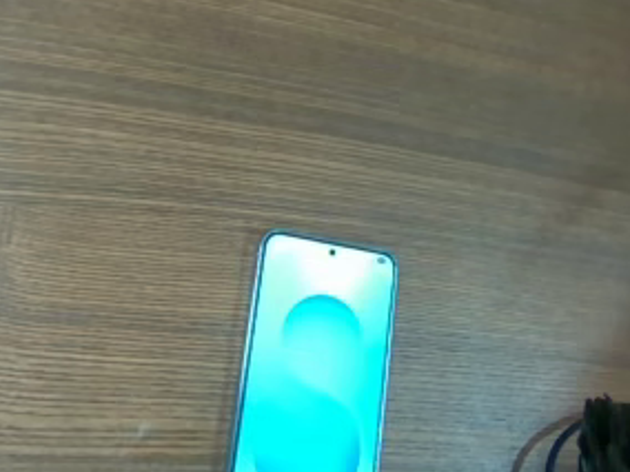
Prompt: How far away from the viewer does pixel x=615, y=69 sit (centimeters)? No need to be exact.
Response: 45 cm

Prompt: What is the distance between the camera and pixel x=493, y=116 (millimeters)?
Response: 406 mm

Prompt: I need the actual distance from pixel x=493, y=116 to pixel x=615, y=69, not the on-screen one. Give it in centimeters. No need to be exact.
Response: 10 cm

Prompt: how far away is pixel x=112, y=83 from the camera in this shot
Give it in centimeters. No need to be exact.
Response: 32 cm

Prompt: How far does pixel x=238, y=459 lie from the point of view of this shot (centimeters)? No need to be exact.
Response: 32 cm

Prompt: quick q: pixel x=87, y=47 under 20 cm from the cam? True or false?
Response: false

